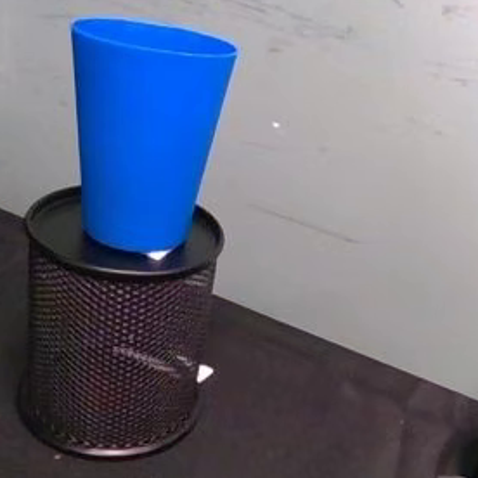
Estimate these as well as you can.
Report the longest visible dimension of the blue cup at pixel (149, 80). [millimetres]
92 millimetres.
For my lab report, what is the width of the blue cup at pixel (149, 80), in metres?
Something like 0.050 metres.
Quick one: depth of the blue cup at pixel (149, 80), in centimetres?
Around 23.4 centimetres.
